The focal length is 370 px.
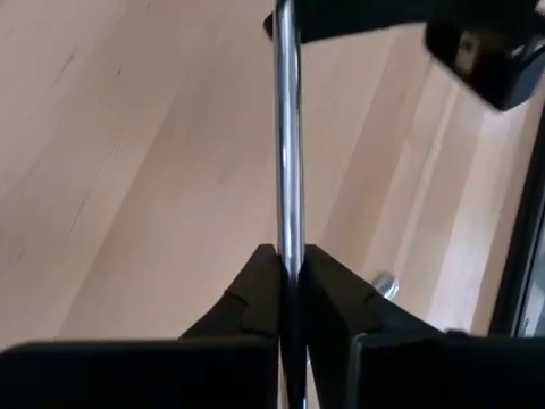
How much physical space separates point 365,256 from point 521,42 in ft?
0.630

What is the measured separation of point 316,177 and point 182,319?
135 mm

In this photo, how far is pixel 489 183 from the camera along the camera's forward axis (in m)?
0.391

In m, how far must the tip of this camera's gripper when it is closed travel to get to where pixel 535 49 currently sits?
0.117

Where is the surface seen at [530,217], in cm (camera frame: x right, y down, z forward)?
(27.6, 1.4, 40.9)

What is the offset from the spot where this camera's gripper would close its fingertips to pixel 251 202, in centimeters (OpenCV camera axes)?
(-1.9, -1.9, 13.6)

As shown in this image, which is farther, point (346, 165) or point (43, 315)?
point (346, 165)

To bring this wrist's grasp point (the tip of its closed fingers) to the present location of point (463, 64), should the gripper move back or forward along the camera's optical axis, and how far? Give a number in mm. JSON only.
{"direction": "forward", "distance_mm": 54}

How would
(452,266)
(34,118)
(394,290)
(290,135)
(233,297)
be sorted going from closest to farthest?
(233,297) < (290,135) < (34,118) < (394,290) < (452,266)

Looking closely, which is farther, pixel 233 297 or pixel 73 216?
pixel 73 216

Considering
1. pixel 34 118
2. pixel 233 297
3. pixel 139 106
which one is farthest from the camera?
pixel 139 106

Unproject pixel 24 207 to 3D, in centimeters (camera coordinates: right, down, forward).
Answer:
(-12.4, 0.1, 17.8)

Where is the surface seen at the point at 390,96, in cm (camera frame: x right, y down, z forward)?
(9.8, -9.1, 31.4)

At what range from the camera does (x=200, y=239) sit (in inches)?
8.92

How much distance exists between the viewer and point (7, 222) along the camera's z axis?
0.570 feet

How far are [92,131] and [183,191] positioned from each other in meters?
0.060

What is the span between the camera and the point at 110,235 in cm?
19.9

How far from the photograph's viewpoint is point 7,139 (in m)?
0.174

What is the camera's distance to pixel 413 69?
0.330 meters

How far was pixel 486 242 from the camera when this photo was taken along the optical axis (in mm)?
388

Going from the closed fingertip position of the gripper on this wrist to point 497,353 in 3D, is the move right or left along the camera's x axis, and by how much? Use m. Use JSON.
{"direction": "right", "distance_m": 0.017}

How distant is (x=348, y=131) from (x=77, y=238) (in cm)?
20.4

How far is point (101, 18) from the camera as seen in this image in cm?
19.6

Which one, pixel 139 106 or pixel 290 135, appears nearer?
pixel 290 135

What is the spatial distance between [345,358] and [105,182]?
0.568 feet

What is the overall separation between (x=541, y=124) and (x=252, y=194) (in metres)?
0.389

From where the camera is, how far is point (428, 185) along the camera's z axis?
340 mm
